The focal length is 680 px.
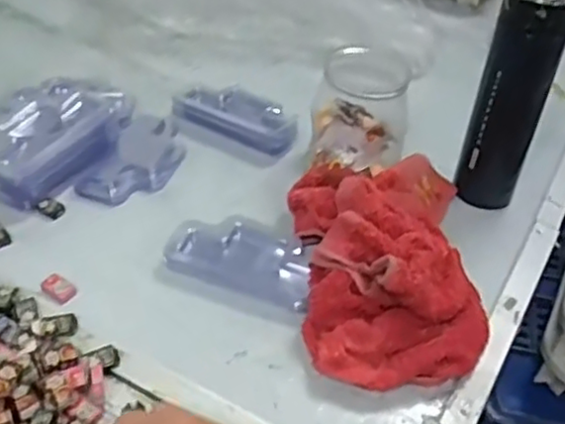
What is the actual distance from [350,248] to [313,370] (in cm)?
10.1

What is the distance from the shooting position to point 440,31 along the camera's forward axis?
875 mm

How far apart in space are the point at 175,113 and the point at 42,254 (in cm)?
22.9

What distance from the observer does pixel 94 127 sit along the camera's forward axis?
69.4 centimetres

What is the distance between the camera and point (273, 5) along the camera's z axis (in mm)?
862

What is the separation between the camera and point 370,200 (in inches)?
22.70

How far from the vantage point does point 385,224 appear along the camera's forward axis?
554mm

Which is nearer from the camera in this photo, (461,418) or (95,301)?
(461,418)

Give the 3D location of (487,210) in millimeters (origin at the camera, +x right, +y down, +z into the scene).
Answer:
(214, -2, 697)

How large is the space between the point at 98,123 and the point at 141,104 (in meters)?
0.09

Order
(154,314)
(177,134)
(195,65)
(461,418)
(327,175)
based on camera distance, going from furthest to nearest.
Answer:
(195,65), (177,134), (327,175), (154,314), (461,418)

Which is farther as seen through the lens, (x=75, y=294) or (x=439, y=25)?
(x=439, y=25)

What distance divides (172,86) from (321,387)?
1.429 feet

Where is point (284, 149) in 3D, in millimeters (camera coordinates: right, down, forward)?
(2, -66, 713)

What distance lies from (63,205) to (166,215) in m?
0.10

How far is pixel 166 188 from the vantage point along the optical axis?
0.67 metres

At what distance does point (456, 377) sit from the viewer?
1.713 ft

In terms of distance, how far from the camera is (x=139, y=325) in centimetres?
55.5

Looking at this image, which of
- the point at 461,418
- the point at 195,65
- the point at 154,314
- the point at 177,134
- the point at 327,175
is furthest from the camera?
the point at 195,65

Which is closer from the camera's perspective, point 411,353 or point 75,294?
point 411,353

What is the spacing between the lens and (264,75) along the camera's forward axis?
839mm

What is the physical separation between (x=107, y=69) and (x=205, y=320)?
405 millimetres

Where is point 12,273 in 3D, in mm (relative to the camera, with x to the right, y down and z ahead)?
(-226, 52, 576)
